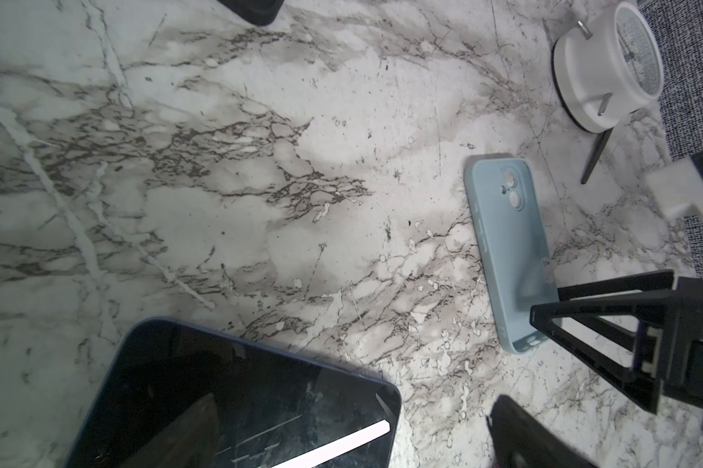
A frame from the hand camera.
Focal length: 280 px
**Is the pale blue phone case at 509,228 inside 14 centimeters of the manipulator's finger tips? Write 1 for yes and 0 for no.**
0

